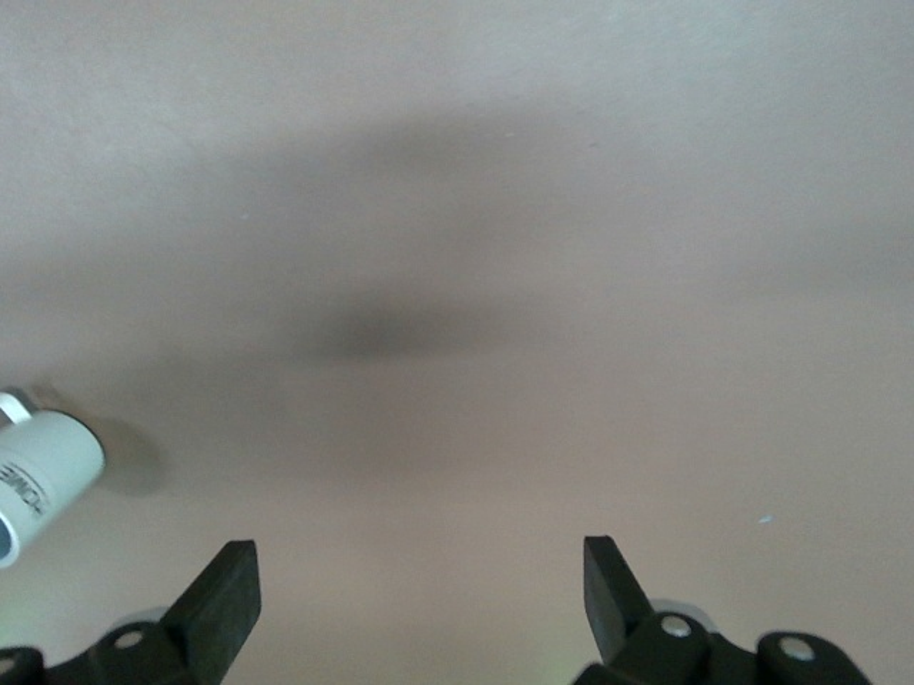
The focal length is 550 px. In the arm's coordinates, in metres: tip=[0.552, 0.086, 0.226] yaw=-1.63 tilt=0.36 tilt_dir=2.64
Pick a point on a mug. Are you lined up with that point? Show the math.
Mug: pixel (52, 457)
Spot straight below the gripper: (495, 287)
Offset right in the picture ≈ -0.351 m
Offset up in the picture ≈ -0.144 m
Picture right, in the arm's axes = (cos(yaw), sin(yaw)) = (cos(-1.63), sin(-1.63)) = (-0.059, -0.998)
Picture up, in the arm's axes = (-sin(yaw), cos(yaw)) = (0.998, -0.059)
Move = offset right × picture right + offset up × picture up = -0.351 × (-0.059, -0.998) + (-0.144) × (0.998, -0.059) = (-0.123, 0.359) m
Target = tip + move = (0.552, 0.086) + (-0.123, 0.359) = (0.429, 0.445) m
Distance to move = √((-0.123)² + 0.359²) = 0.379 m
Lined up (within 0.02 m)? 0.379 ≥ 0.02, so no
